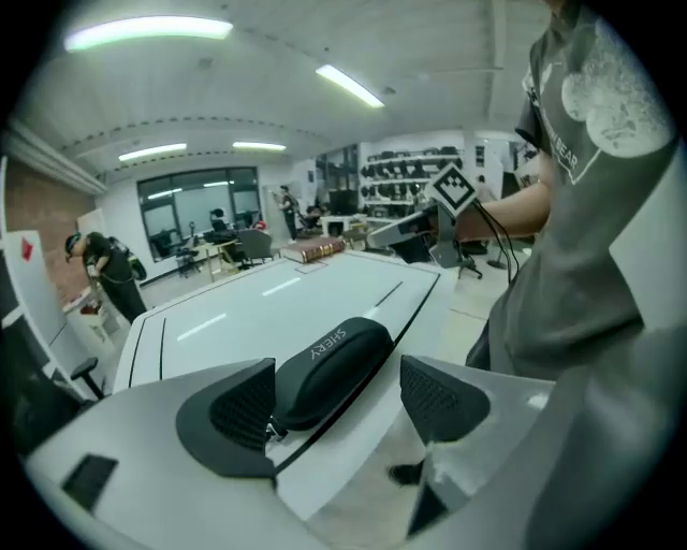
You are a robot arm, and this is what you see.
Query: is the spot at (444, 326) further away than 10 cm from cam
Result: yes
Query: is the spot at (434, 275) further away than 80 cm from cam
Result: no
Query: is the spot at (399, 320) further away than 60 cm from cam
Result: no
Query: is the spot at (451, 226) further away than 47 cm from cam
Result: no
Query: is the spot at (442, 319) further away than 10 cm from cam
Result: yes
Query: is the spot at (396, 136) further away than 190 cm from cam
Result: yes
